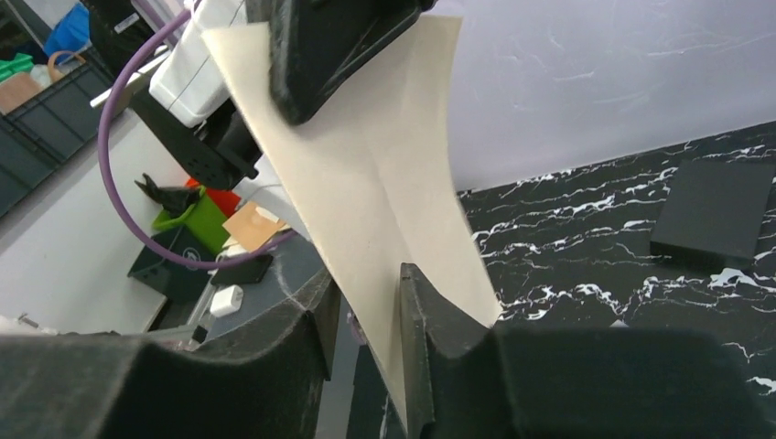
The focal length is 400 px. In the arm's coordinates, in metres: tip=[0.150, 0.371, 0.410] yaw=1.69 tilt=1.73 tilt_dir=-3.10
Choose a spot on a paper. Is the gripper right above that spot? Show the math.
Paper: pixel (360, 162)
Going straight down, the gripper lands at: (367, 270)
Gap right in the picture ≈ 0.012 m
Gap up in the picture ≈ 0.022 m
Picture right, in the arm's axes = (cos(yaw), sin(yaw)) = (cos(1.69), sin(1.69)) = (-0.119, 0.993)
Picture up, in the arm's axes = (-sin(yaw), cos(yaw)) = (-0.993, -0.119)
Move = gap right × picture right + gap up × picture up = 0.012 × (-0.119, 0.993) + 0.022 × (-0.993, -0.119) = (-0.023, 0.009) m
New position = tip + move = (0.150, 0.371) + (-0.023, 0.009) = (0.127, 0.380) m
Distance to move = √((-0.023)² + 0.009²) = 0.025 m
Lined up (within 0.02 m)? 0.025 ≥ 0.02, so no
